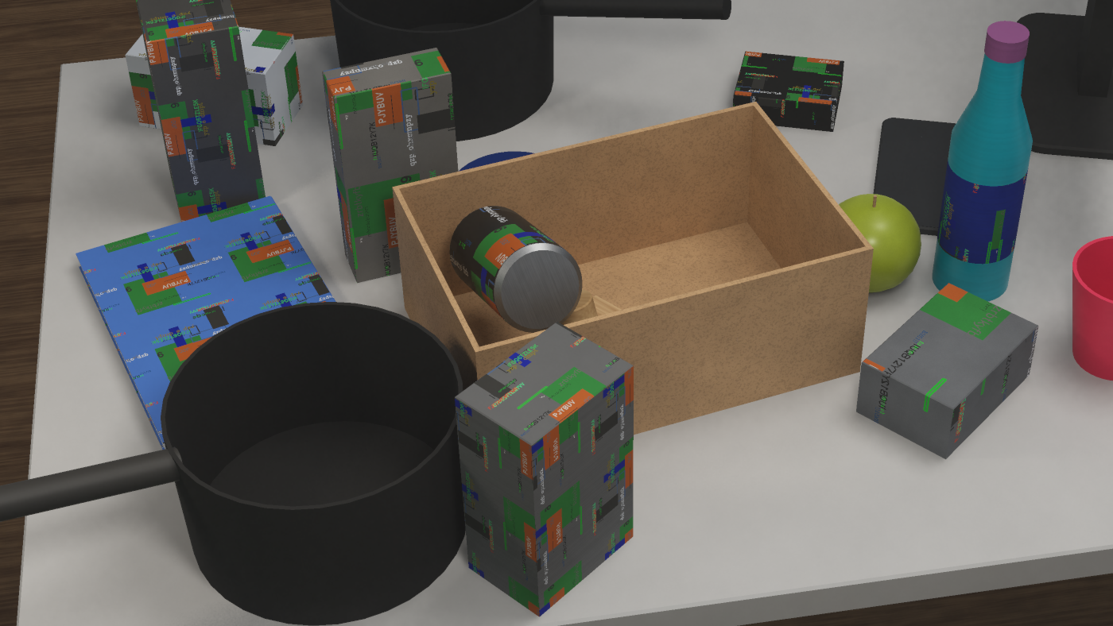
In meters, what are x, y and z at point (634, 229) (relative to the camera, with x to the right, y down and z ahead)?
(0.063, -0.067, 1.517)

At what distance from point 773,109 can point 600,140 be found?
261mm

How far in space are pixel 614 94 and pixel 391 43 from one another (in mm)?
226

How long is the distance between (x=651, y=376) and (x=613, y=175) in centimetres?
20.4

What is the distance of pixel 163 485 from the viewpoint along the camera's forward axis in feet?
4.415

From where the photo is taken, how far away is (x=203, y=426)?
4.304 feet

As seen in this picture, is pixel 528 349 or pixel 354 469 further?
pixel 354 469

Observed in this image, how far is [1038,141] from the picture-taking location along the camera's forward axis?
1.620m

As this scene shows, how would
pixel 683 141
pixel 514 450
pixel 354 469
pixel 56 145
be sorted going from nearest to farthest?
pixel 514 450
pixel 354 469
pixel 683 141
pixel 56 145

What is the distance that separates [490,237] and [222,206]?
1.055 ft

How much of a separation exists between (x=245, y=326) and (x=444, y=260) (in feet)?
0.696

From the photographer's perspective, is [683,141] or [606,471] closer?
[606,471]

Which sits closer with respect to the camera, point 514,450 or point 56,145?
point 514,450

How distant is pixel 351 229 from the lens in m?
1.477

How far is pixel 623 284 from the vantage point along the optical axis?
4.919 feet

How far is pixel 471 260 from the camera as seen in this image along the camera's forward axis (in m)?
1.366

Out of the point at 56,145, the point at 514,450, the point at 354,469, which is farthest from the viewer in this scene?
the point at 56,145

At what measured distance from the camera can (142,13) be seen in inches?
58.67

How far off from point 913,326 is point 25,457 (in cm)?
151.3

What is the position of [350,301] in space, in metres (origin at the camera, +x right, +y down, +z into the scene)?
(-0.164, -0.009, 1.496)

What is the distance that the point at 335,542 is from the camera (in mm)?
1191

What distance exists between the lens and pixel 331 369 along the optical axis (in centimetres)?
135.4

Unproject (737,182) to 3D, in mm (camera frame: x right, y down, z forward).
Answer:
(147, -106, 1524)
